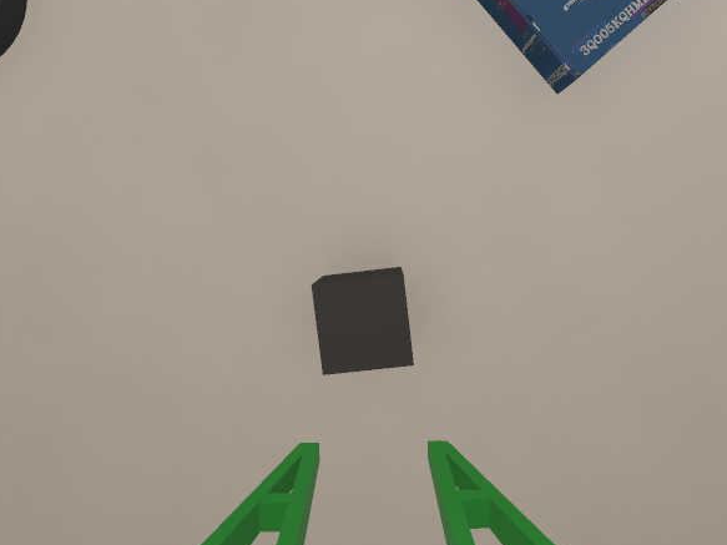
- How far from the camera would you say the block at (362, 321) is, in inches? Leave out the unit.
= 9.2
- How far from the camera would you say the spot at pixel (226, 443) is, in inches? Leave out the unit.
= 11.5
- How far from the camera would you say the spot at pixel (306, 238) is, in inches? Leave out the unit.
= 11.0
- How far from the camera would you say the spot at pixel (67, 336) is, in inches? Leave out the unit.
= 11.4
